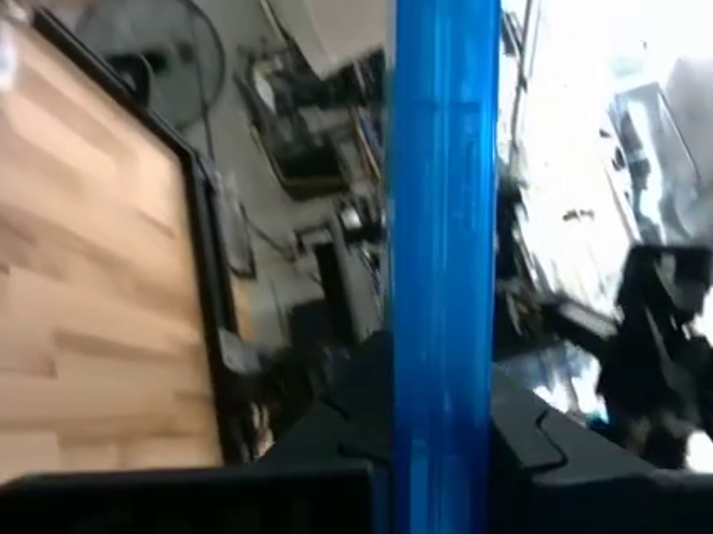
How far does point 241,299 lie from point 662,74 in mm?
3614

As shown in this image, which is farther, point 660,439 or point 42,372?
point 42,372

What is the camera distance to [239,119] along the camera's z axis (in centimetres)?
388.0

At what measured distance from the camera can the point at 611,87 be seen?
369.8cm

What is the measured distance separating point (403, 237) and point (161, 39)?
2.324 metres

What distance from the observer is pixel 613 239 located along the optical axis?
3.847 meters

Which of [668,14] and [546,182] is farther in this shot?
[546,182]

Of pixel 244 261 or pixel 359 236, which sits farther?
pixel 359 236

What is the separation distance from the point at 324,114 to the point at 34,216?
3.911 m

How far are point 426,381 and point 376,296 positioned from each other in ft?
3.795

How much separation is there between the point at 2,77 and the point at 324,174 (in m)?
3.712

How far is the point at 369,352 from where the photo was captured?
93 millimetres

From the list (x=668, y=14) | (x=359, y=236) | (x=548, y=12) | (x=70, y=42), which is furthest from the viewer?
(x=548, y=12)

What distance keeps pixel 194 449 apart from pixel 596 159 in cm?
385.7

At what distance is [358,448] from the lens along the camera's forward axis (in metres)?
0.063

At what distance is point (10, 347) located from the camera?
0.416m

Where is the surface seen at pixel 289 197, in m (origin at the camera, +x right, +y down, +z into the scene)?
(-0.505, -0.528, 4.151)

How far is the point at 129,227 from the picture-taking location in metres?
0.629

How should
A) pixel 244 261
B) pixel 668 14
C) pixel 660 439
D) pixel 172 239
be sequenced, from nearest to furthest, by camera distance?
pixel 660 439 → pixel 172 239 → pixel 244 261 → pixel 668 14

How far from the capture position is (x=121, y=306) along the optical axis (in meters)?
0.571

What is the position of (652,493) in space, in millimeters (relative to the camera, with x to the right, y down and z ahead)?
(20, 15, 35)

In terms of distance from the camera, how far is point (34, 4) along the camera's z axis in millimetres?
401

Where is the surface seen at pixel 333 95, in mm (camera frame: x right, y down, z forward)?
(-180, -1346, 4262)
